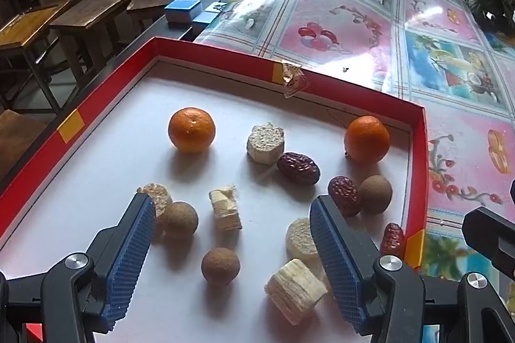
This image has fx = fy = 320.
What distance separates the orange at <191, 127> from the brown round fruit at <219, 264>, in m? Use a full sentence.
The brown round fruit at <219, 264> lies at a distance from the orange at <191, 127> of about 0.095 m.
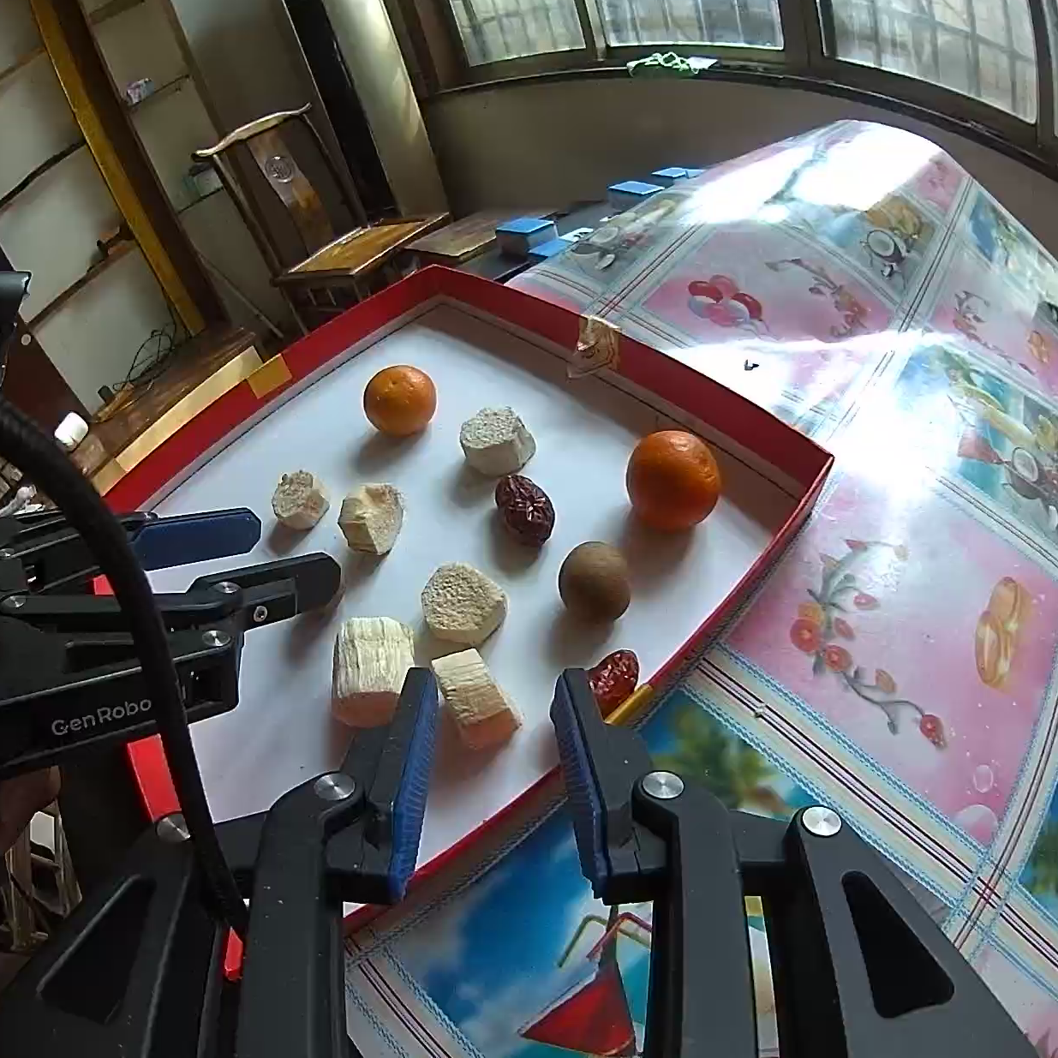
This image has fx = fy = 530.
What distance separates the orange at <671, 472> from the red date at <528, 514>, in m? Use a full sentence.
The red date at <528, 514> lies at a distance from the orange at <671, 472> of about 0.052 m.
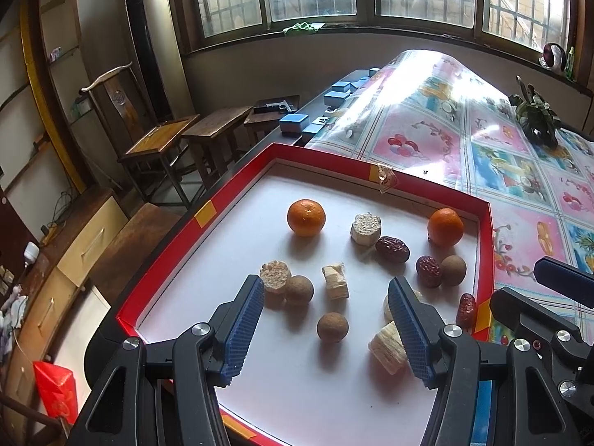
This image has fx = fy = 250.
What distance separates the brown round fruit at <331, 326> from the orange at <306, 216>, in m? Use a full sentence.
The orange at <306, 216> lies at a distance from the brown round fruit at <331, 326> of about 0.094 m.
